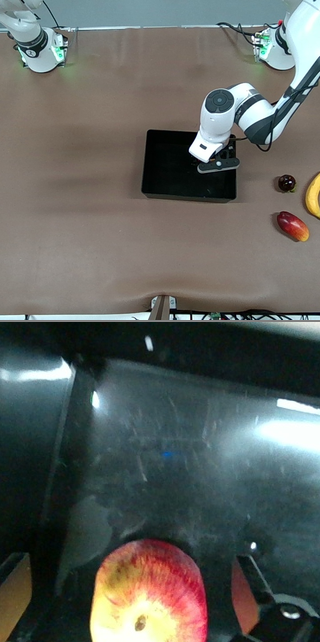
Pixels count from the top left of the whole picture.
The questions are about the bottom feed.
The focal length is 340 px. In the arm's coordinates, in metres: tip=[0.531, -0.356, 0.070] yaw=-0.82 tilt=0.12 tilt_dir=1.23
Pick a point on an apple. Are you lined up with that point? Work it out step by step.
Apple: at (148, 601)
Where the gripper would land: (137, 560)
Offset right in the picture: about 0.007 m
Offset up in the picture: about -0.017 m
Picture right, in the arm's axes = (cos(yaw), sin(yaw)) = (cos(-0.82), sin(-0.82)) = (0.682, -0.731)
Picture up, in the arm's axes = (-sin(yaw), cos(yaw)) = (0.731, 0.682)
Move = offset right * picture right + offset up * picture up = 0.007 * (0.682, -0.731) + (-0.017) * (0.731, 0.682) = (-0.008, -0.017) m
New position = tip + move = (0.531, -0.356) + (-0.008, -0.017) = (0.523, -0.373) m
Length of the move = sqrt((-0.008)^2 + (-0.017)^2) = 0.019 m
Lined up (within 0.02 m)? 0.019 < 0.02, so yes
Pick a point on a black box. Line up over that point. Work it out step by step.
Black box: at (23, 459)
Where the gripper would land: (137, 560)
Offset right in the picture: about -0.068 m
Offset up in the picture: about 0.056 m
Picture right, in the arm's axes = (cos(yaw), sin(yaw)) = (cos(-0.82), sin(-0.82)) = (0.682, -0.731)
Picture up, in the arm's axes = (-sin(yaw), cos(yaw)) = (0.731, 0.682)
Move = offset right * picture right + offset up * picture up = -0.068 * (0.682, -0.731) + 0.056 * (0.731, 0.682) = (-0.005, 0.088) m
New position = tip + move = (0.531, -0.356) + (-0.005, 0.088) = (0.526, -0.268) m
Length of the move = sqrt((-0.005)^2 + 0.088^2) = 0.088 m
Already lined up (within 0.02 m)? 0.088 >= 0.02, so no
